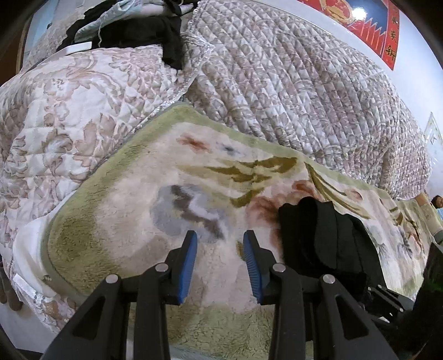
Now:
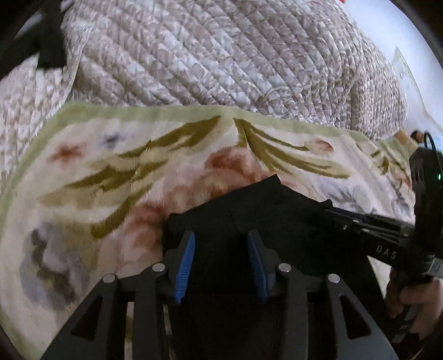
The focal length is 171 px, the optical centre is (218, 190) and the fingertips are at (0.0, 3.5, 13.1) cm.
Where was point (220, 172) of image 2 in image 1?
[302, 192]
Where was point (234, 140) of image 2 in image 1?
[307, 177]
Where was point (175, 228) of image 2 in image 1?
[290, 211]
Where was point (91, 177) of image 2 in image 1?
[223, 169]
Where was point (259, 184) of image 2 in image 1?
[324, 203]
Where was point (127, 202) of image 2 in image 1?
[250, 192]
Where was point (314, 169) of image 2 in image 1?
[348, 208]
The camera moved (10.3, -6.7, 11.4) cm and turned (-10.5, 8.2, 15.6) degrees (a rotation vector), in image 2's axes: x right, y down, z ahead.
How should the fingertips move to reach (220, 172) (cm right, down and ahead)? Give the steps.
Same point in image 1: (302, 192)
Lens distortion: too large to triangulate
Depth by eye ≈ 20.1 cm
Right of the camera = (x - centre x) × depth / focal length = (220 - 218) × 20.1 / 171 = 0.2 cm
Down from the camera = (y - centre y) × depth / focal length = (172 - 190) × 20.1 / 171 = -2.1 cm
From the fingertips = (right, down, depth) - fingertips = (0.2, -2.1, 20.1) - (0.0, 3.5, 13.1) = (0.2, -5.6, 7.0) cm
Between the fingers? no
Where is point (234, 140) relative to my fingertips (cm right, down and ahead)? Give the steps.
Same point in image 1: (307, 177)
Lens distortion: too large to triangulate
Depth by eye ≈ 24.9 cm
Right of the camera = (x - centre x) × depth / focal length = (234 - 218) × 24.9 / 171 = 2.3 cm
Down from the camera = (y - centre y) × depth / focal length = (140 - 190) × 24.9 / 171 = -7.3 cm
From the fingertips = (right, down, depth) - fingertips = (2.3, -7.3, 24.9) - (0.0, 3.5, 13.1) = (2.3, -10.8, 11.8) cm
Between the fingers? no
